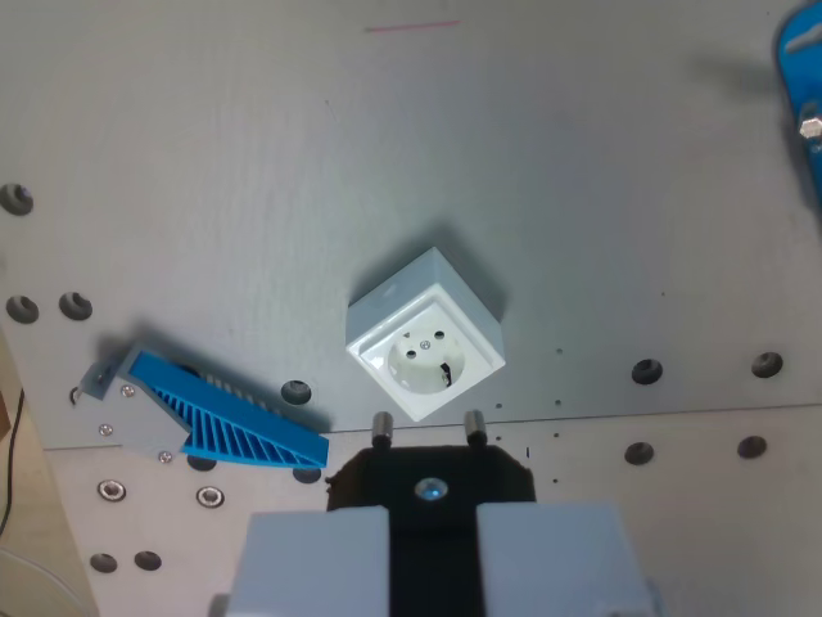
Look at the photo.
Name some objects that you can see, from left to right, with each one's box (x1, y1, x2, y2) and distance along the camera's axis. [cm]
- blue ribbed plastic part: [128, 352, 329, 469], 44.2 cm
- white power socket: [347, 248, 505, 422], 41.2 cm

